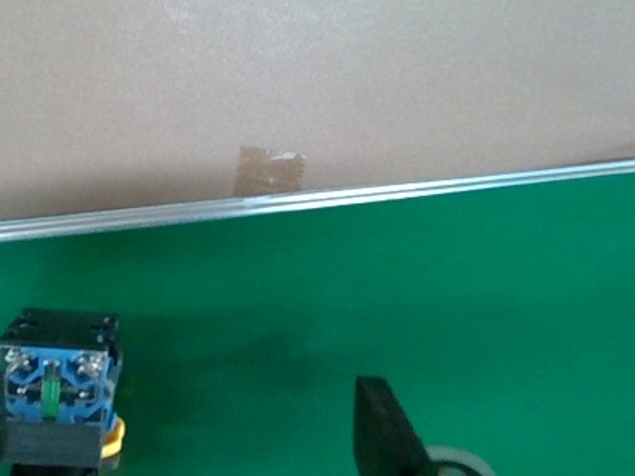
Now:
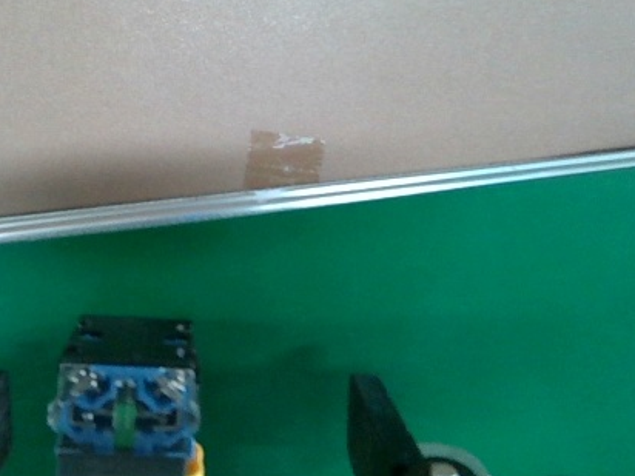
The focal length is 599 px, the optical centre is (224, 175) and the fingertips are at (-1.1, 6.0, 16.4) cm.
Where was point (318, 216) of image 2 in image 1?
[292, 219]
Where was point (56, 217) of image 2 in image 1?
[57, 220]
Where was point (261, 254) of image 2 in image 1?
[244, 251]
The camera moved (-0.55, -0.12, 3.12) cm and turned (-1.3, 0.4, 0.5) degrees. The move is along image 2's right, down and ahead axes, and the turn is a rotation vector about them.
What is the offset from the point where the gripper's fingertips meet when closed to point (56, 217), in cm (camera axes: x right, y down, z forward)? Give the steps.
Same point in image 1: (57, 220)
Lens distortion: small
With the camera's turn undone = (57, 220) rotated by (1.3, -0.4, -0.5) degrees = (53, 208)
Shift in y = 208 - 217 = -9 px, too small to triangulate
Estimated depth ~ 17.7 cm
Right of the camera = (x - centre x) * depth / focal length = (56 - 224) * 17.7 / 599 = -5.0 cm
Down from the camera = (y - centre y) * depth / focal length = (217 - 175) * 17.7 / 599 = 1.2 cm
From the fingertips = (right, down, depth) - fingertips = (-5.0, 1.2, 17.7) - (-1.1, 6.0, 16.4) = (-3.9, -4.8, 1.3) cm
Between the fingers? no
